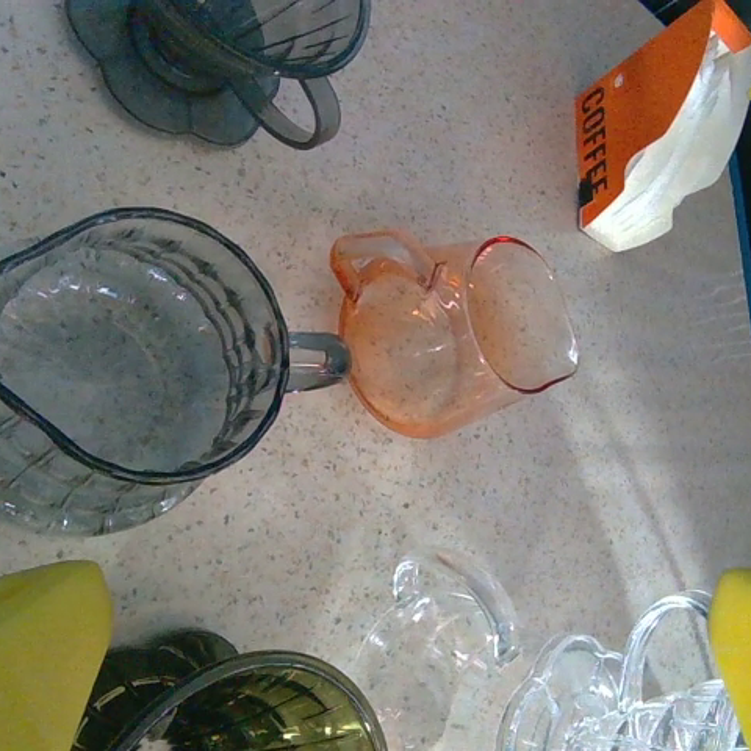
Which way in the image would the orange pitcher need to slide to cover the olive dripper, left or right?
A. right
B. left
B
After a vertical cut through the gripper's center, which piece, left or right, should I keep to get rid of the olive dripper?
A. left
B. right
B
